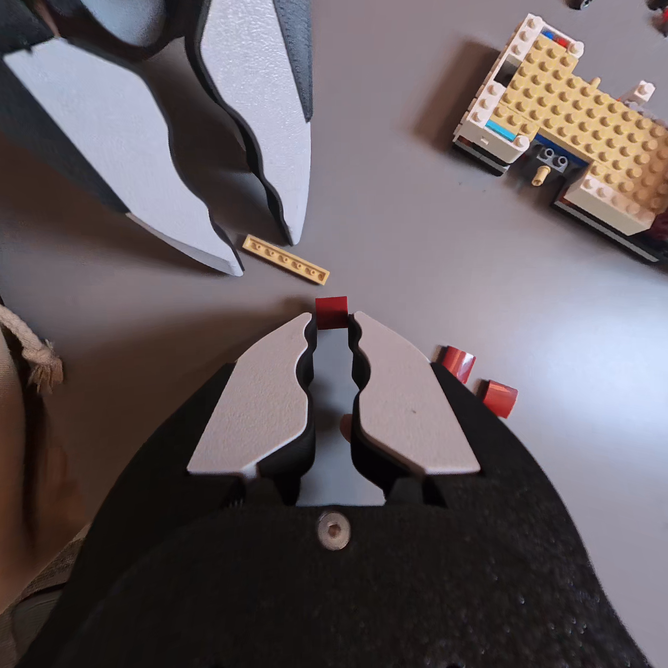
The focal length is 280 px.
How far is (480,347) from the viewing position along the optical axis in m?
0.156

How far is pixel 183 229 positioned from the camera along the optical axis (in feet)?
0.365

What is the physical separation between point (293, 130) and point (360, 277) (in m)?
0.074

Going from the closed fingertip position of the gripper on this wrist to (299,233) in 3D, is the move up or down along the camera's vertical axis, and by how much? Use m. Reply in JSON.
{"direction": "up", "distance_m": 0.044}

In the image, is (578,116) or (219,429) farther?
(578,116)

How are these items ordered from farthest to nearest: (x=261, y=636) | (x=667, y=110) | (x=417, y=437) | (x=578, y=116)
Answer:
(x=667, y=110), (x=578, y=116), (x=417, y=437), (x=261, y=636)

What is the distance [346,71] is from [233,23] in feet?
0.337

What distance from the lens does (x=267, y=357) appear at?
97 millimetres

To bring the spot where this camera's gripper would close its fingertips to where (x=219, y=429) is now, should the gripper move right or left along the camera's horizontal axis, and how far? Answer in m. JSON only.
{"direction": "left", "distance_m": 0.029}

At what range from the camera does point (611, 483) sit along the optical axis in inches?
6.13

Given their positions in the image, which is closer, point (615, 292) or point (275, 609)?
point (275, 609)

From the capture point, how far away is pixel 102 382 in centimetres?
15.2

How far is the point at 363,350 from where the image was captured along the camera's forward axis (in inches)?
3.98

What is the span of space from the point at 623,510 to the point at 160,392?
26.3 cm

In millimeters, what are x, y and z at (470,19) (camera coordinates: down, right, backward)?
(-179, 78, -160)

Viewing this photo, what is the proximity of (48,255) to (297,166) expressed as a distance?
147 mm

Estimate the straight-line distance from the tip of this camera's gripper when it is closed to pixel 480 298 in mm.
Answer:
84

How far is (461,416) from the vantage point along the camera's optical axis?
2.99 inches

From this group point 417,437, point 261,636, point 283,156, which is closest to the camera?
point 261,636

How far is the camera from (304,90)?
0.101 m

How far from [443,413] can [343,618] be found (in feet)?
0.164

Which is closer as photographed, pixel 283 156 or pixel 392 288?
pixel 283 156

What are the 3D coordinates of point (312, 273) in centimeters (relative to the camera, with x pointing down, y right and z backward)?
(-3.3, -1.2, -15.2)

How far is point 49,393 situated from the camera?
0.151 metres

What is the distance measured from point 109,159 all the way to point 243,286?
76 millimetres

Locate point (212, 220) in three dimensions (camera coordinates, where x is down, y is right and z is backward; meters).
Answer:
(-0.048, -0.051, -0.118)

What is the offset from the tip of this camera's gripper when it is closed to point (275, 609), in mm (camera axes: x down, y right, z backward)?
(49, -8, 103)
